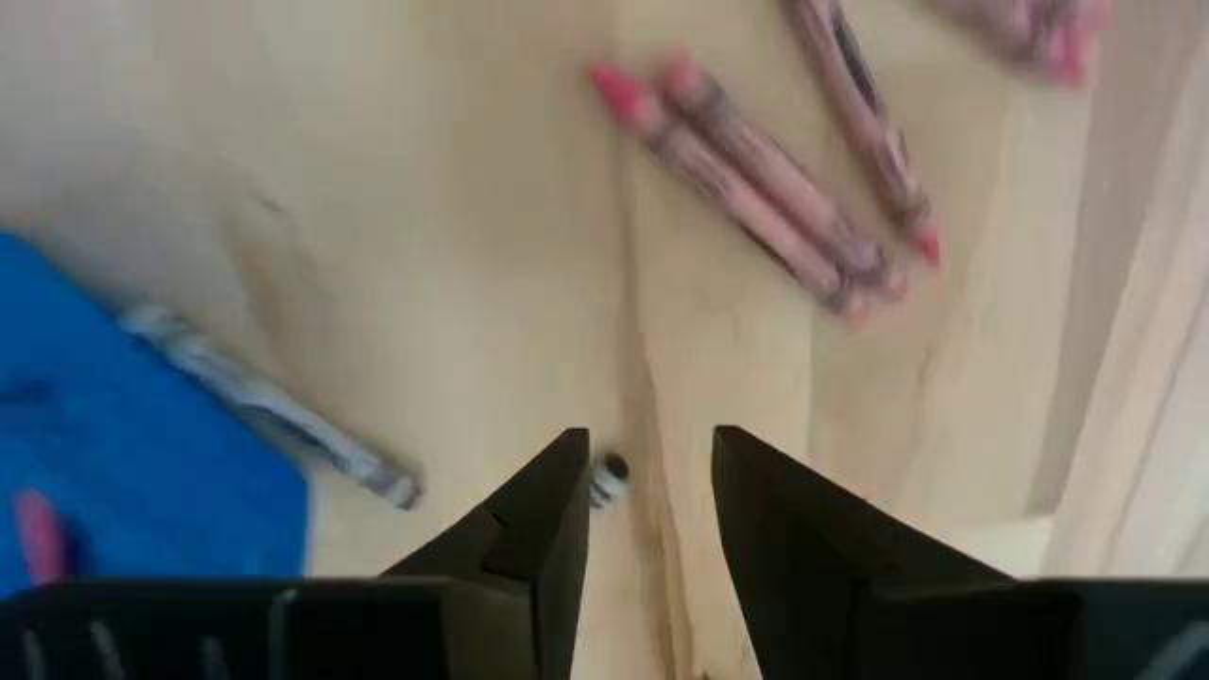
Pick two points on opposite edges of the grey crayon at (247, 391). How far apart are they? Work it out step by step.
Physical span: about 8.2 cm
Opposite edges: (127, 311), (413, 503)
Span in the image = sqrt((413 - 127)^2 + (503 - 311)^2) = 344 px
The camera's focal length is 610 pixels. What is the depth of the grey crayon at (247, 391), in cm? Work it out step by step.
Depth = focal length * physical span / span in the image = 610 * 8.2 / 344 = 14.5 cm
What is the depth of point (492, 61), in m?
0.13
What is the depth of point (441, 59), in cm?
12.6
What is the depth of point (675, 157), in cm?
13.8
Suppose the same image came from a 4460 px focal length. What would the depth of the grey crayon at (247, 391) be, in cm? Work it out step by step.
Depth = focal length * physical span / span in the image = 4460 * 8.2 / 344 = 106.3 cm
